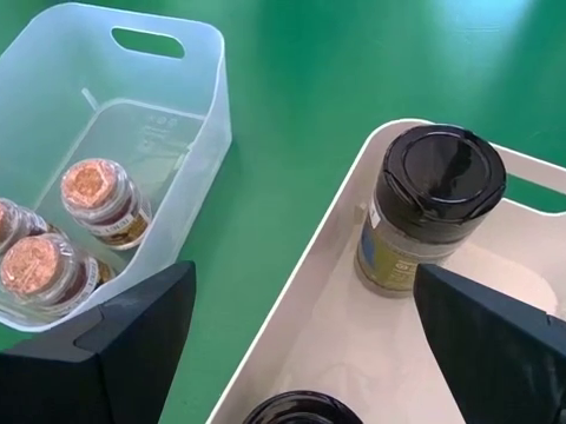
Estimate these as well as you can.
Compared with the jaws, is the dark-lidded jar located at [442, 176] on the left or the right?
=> Right, no doubt.
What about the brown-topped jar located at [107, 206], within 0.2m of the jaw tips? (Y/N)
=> Y
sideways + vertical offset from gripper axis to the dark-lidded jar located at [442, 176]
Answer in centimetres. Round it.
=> The in-plane displacement from the gripper axis to the dark-lidded jar located at [442, 176] amounts to 6cm to the right and 2cm up.
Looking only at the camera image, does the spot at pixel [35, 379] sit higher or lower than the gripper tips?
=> The spot at pixel [35, 379] is lower in the camera image.
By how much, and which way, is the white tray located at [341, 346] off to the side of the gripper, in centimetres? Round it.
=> Roughly 4cm to the right for the white tray located at [341, 346].
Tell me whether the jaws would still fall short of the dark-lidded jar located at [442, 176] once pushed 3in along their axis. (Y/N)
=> N
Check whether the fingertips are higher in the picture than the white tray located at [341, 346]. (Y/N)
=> Y.
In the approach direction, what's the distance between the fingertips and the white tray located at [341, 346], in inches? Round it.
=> That'd be 3in.
